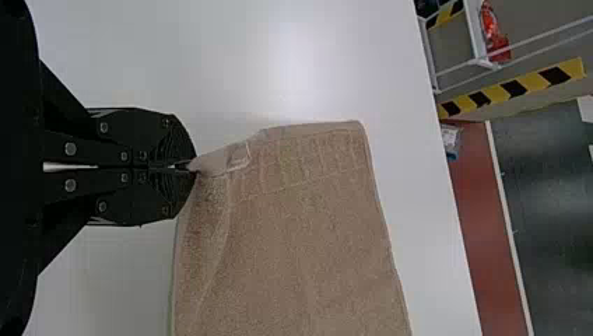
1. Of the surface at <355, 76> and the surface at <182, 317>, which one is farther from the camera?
the surface at <355, 76>
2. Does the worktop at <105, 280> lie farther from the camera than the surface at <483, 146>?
no
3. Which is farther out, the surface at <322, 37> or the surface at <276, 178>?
the surface at <322, 37>
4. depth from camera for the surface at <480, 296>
approximately 214.4 centimetres
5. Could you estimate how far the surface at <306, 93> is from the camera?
approximately 39.1 centimetres
